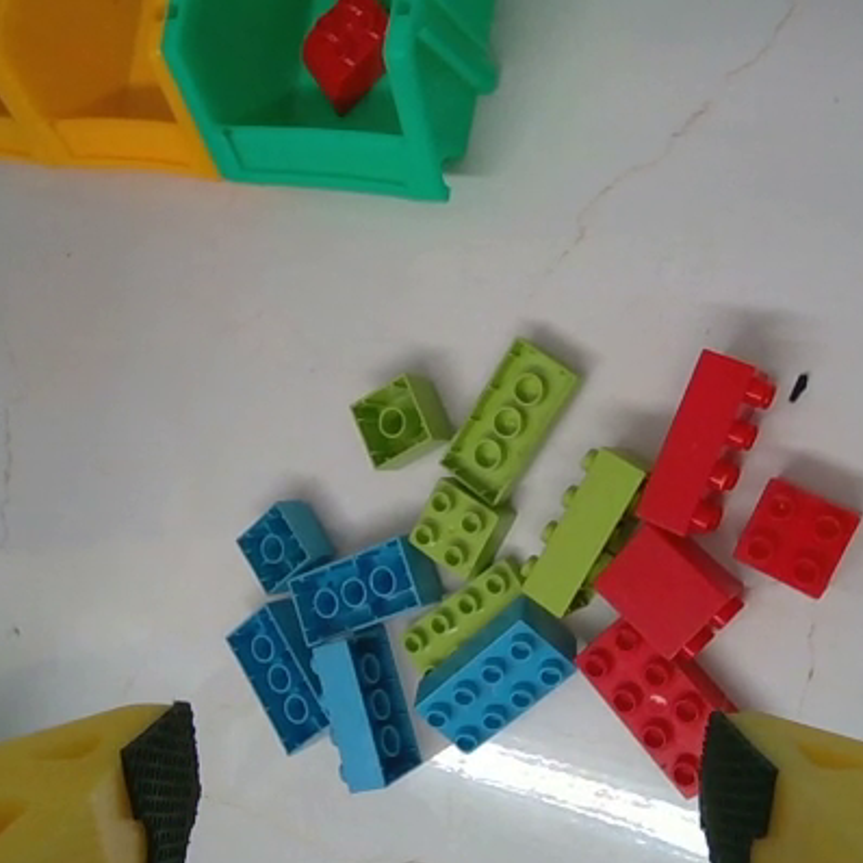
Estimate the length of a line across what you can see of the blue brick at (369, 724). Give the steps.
Real span ≈ 6.3 cm
Edge pixels: (346, 639), (387, 785)
Span in pixels = √((387 - 346)² + (785 - 639)²) = 152 px
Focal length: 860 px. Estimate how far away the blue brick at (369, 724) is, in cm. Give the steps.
Depth = focal length · real span / span in pixels = 860 · 6.3 / 152 = 35.6 cm
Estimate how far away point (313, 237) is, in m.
0.412
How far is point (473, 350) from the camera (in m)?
0.370
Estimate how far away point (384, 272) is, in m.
0.393
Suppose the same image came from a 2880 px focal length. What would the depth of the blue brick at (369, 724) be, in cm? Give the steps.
Depth = focal length · real span / span in pixels = 2880 · 6.3 / 152 = 119.4 cm
